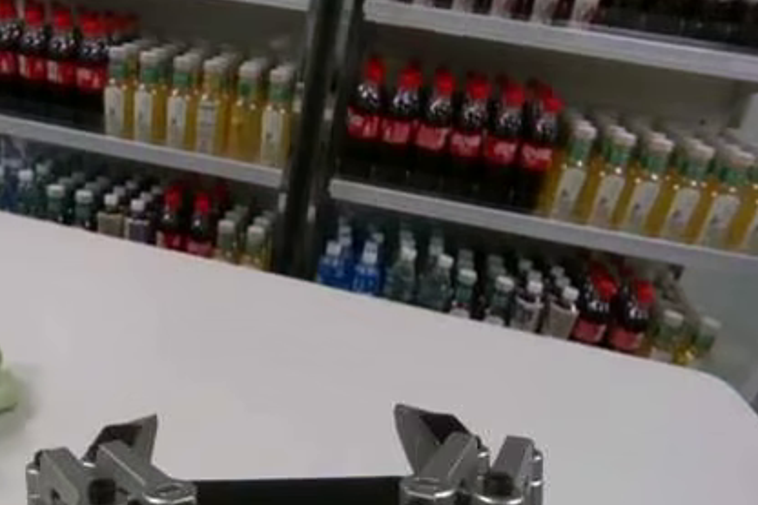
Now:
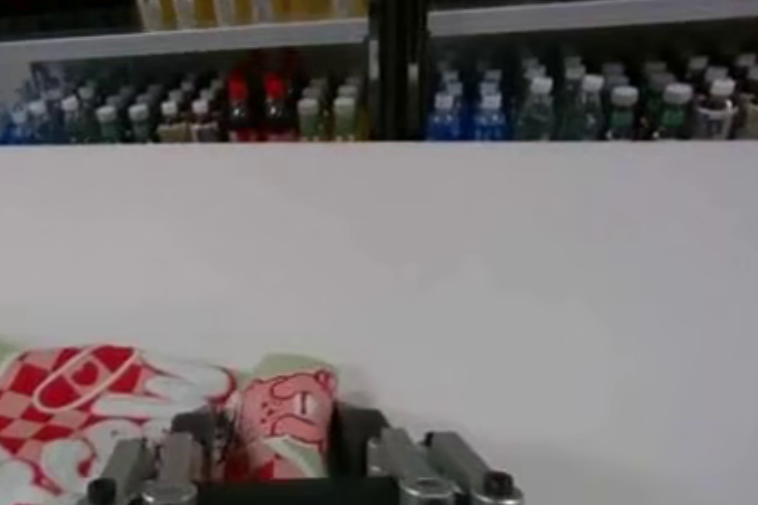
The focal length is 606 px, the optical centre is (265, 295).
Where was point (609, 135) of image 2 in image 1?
[454, 304]
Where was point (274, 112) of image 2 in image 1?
[198, 224]
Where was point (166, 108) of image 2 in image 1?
[108, 199]
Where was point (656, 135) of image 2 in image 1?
[488, 312]
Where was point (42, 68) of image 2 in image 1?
[8, 138]
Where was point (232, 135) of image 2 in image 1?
[159, 235]
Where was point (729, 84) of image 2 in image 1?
[539, 286]
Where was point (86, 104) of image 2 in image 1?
[40, 178]
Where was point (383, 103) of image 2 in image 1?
[285, 236]
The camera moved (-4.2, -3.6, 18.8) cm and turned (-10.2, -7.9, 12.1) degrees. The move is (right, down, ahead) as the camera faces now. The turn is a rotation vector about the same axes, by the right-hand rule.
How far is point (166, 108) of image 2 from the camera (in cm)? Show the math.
Match in image 1: (108, 199)
Lens distortion: small
Without the rotation = (108, 199) rotated by (10.2, 7.9, -12.1) degrees = (162, 117)
Parallax in y = 117 − 108 = 9 px, too small to triangulate
Depth ≈ 125.3 cm
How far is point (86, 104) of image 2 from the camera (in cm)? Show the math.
Match in image 1: (40, 178)
Lens distortion: small
Without the rotation = (40, 178) rotated by (10.2, 7.9, -12.1) degrees = (92, 112)
Parallax in y = 112 − 104 = 8 px, too small to triangulate
Depth ≈ 131.4 cm
